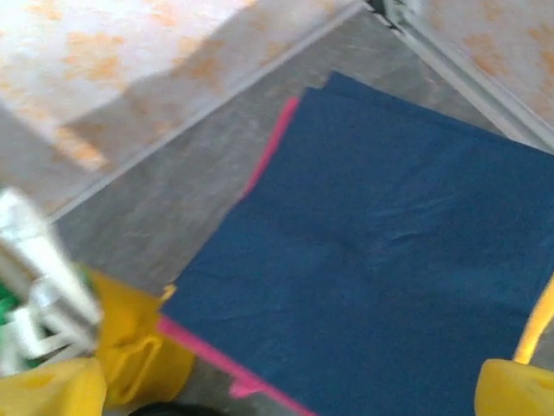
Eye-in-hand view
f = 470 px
In this image, the depth of the yellow pot at (137, 341) is roughly 29.1 cm.
Measured against the claw, the yellow pot at (137, 341) lies left.
